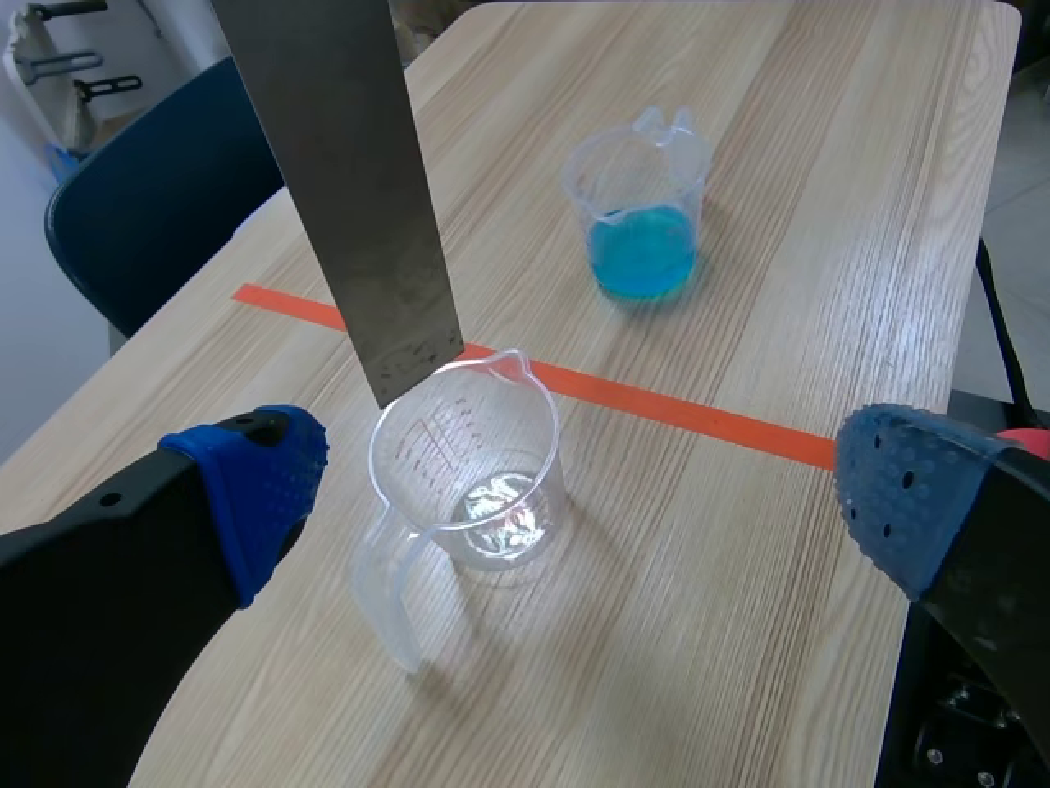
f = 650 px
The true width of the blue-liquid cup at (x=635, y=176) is 3.0 inches.
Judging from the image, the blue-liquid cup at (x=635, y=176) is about 4.6 inches long.
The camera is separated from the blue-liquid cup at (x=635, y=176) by 18.3 inches.
